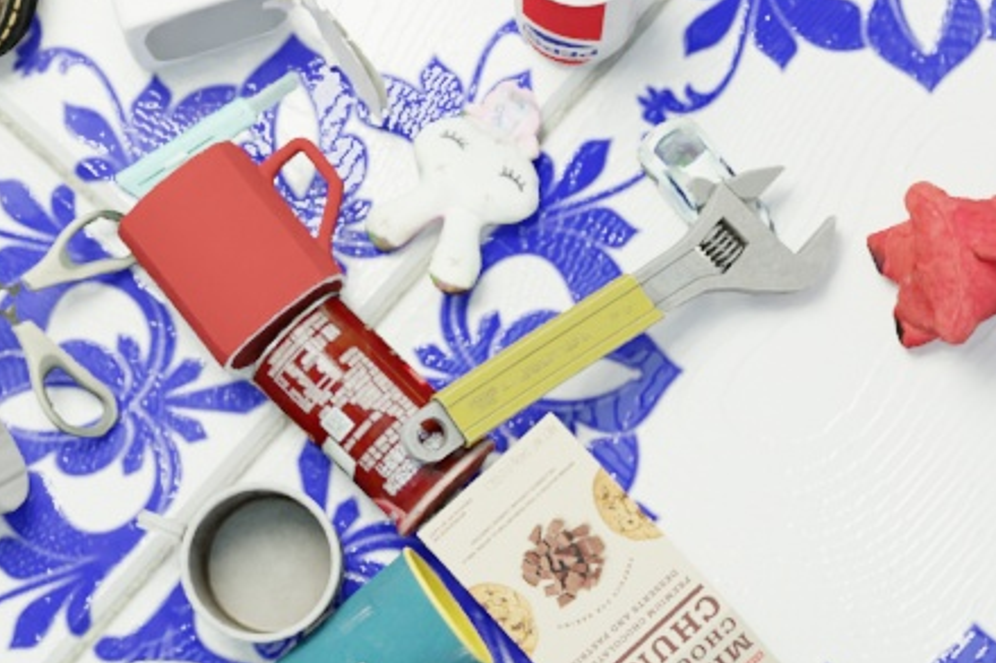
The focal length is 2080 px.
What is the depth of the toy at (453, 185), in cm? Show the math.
Edges: (522, 77), (380, 248)
Actual span ~ 12.3 cm
Span in pixels = sqrt((522 - 380)**2 + (248 - 77)**2) = 222 px
Distance = focal length * actual span / span in pixels = 2080 * 12.3 / 222 = 115.2 cm
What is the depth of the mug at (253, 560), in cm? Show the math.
Edges: (263, 486), (263, 655)
Actual span ~ 9.1 cm
Span in pixels = 655 - 486 = 169 px
Distance = focal length * actual span / span in pixels = 2080 * 9.1 / 169 = 112.0 cm
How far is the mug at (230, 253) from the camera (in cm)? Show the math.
Edges: (167, 300), (334, 166)
Actual span ~ 11.6 cm
Span in pixels = sqrt((334 - 167)**2 + (300 - 166)**2) = 214 px
Distance = focal length * actual span / span in pixels = 2080 * 11.6 / 214 = 112.7 cm
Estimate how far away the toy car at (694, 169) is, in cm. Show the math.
Edges: (646, 133), (706, 206)
Actual span ~ 5.2 cm
Span in pixels = sqrt((706 - 646)**2 + (206 - 133)**2) = 94 px
Distance = focal length * actual span / span in pixels = 2080 * 5.2 / 94 = 115.1 cm
